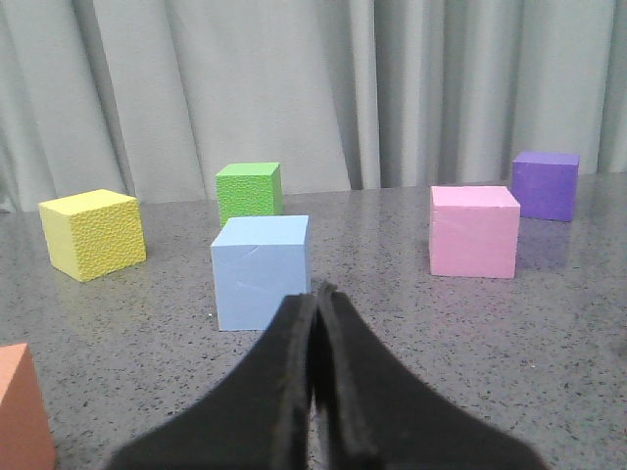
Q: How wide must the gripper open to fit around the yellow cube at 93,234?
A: roughly 85mm
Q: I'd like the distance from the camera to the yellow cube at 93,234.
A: Its depth is about 403mm.
